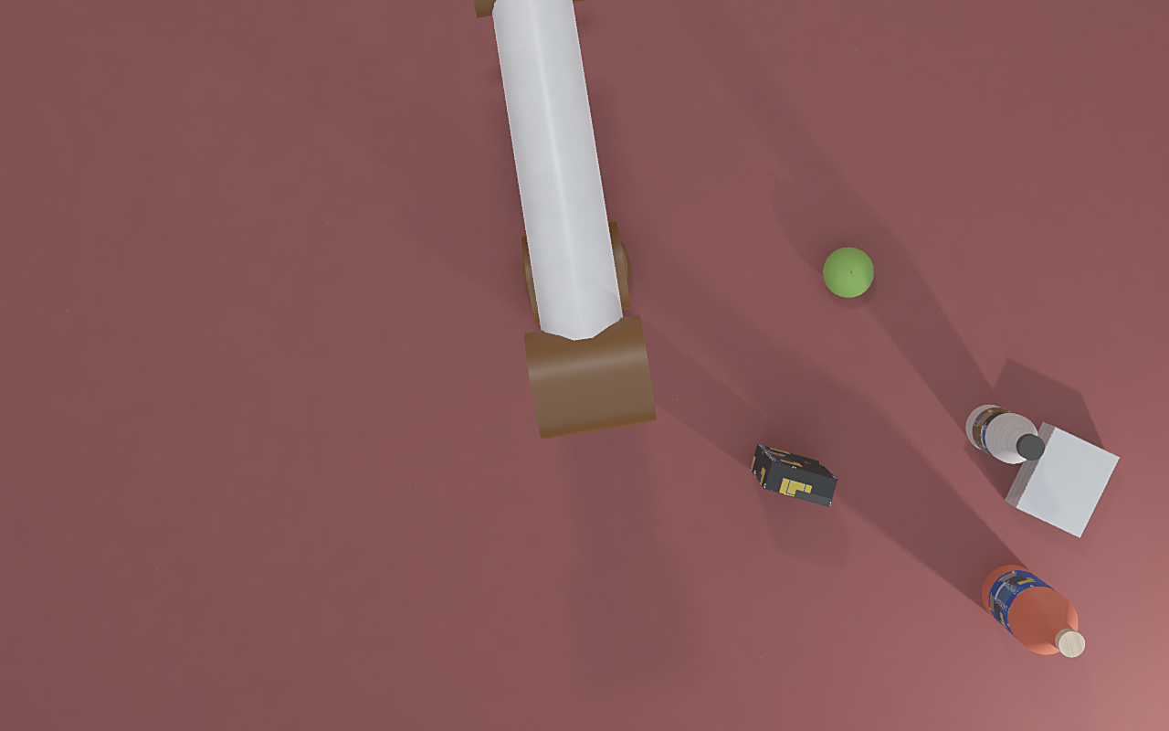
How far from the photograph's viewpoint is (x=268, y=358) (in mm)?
2382

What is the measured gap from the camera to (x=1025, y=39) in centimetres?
235.5

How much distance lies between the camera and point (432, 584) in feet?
7.882

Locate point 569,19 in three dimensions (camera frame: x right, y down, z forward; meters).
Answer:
(-0.015, -0.342, 1.824)

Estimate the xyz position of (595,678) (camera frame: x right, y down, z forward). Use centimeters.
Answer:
(1.4, 40.9, 241.1)

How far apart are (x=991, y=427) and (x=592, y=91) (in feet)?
2.148

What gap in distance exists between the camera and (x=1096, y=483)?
7.644ft

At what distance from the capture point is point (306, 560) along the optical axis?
2.400m

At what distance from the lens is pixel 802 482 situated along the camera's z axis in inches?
86.84

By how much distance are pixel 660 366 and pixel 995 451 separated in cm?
43.6

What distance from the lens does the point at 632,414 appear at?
1770 millimetres

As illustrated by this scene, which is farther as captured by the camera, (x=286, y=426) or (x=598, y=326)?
(x=286, y=426)

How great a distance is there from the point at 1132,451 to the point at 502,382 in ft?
2.694

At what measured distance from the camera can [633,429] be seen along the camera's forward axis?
7.838ft

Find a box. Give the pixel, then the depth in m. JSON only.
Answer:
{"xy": [1062, 481], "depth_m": 2.330}

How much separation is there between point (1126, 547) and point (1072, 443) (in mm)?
181

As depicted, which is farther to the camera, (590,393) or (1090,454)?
(1090,454)
